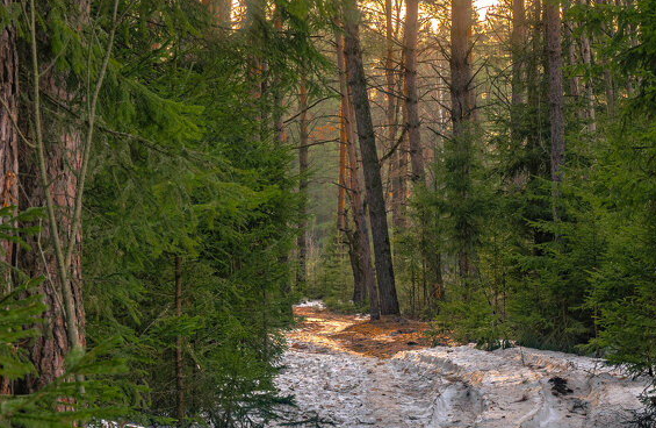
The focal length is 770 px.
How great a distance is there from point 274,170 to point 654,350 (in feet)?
18.9

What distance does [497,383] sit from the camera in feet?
37.4

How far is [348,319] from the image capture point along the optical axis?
26.4 meters

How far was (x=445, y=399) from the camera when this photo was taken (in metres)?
11.2

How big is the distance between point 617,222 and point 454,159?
342 inches

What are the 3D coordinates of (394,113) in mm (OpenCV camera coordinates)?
(2923, -4337, 33862)

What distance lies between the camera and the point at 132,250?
17.7 ft

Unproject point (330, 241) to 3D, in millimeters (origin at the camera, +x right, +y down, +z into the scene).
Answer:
(133, 1282, 34923)

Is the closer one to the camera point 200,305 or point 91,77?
point 91,77

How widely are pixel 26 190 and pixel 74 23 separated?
923mm

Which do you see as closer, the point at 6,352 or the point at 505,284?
the point at 6,352

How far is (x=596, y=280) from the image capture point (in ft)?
32.6

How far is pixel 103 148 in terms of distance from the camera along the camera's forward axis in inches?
172

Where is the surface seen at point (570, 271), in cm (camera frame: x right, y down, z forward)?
(445, 106, 1387)

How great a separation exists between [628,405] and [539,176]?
797cm

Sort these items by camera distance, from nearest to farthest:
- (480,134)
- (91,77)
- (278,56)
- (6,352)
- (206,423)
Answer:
(6,352) → (91,77) → (278,56) → (206,423) → (480,134)

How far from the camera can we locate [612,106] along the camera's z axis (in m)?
25.3

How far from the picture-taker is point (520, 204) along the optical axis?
668 inches

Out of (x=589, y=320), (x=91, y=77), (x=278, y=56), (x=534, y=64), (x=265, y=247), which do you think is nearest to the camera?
(x=91, y=77)

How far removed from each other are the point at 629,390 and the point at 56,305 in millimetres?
8595

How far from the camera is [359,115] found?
21046mm

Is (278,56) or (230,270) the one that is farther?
(230,270)

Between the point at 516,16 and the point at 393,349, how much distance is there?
10.6 meters
